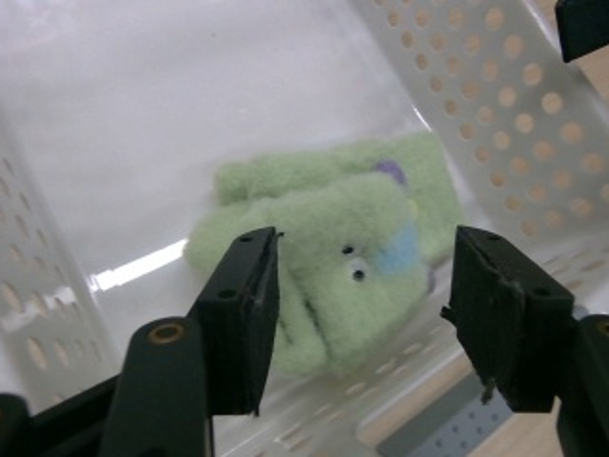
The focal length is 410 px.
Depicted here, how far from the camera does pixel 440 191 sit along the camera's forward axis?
0.179 metres

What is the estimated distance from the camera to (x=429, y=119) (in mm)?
231

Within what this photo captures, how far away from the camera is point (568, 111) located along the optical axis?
0.163 m

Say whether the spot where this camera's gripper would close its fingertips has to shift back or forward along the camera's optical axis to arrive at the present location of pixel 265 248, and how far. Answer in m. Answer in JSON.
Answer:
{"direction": "back", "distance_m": 0.021}

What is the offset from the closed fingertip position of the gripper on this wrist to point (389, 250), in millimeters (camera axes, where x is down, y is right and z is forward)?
(2, 12, 37)

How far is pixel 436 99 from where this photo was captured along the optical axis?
0.221m

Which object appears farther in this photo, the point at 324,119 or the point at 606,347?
the point at 324,119

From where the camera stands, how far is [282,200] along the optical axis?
0.466ft

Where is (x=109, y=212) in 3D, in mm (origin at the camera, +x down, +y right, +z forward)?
(-7, -83, 182)

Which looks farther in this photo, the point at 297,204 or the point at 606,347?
the point at 297,204

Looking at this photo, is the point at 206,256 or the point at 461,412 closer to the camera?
the point at 461,412

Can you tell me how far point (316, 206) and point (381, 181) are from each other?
0.095ft

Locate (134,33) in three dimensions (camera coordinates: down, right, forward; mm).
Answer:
(-97, -84, 210)

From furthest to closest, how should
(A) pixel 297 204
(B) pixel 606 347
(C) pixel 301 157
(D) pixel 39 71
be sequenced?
(D) pixel 39 71 > (C) pixel 301 157 > (A) pixel 297 204 > (B) pixel 606 347

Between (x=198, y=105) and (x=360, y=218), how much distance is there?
11.1 cm

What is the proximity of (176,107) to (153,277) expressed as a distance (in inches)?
3.25

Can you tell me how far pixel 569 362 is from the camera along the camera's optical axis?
0.214 ft

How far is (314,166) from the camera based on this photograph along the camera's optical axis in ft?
0.548

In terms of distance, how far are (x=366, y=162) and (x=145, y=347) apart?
12.6 centimetres

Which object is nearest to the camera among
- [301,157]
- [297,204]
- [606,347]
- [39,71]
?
[606,347]

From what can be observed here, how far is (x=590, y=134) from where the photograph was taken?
159 millimetres

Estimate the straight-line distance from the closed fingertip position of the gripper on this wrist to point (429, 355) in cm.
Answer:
6.9

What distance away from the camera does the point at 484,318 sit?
3.15 inches

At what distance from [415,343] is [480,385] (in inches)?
2.84

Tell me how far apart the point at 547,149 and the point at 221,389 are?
17.5cm

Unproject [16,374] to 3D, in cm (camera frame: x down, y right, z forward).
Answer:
(3.0, -6.0, 9.0)

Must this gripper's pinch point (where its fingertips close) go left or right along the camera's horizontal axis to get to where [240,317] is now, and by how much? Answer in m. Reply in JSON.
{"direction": "left", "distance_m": 0.029}
